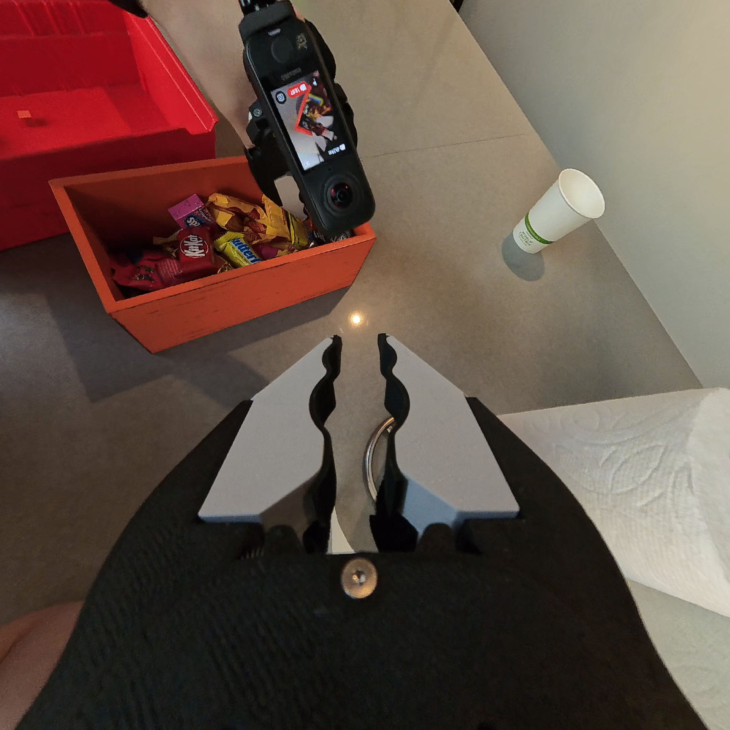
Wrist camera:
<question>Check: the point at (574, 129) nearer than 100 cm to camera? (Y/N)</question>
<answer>N</answer>
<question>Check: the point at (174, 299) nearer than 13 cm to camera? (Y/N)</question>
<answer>N</answer>
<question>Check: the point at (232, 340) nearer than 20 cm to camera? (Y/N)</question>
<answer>N</answer>
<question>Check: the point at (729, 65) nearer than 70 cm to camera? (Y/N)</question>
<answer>N</answer>
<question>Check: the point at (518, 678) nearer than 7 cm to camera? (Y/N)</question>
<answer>Y</answer>
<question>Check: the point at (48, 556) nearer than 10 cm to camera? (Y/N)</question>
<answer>N</answer>
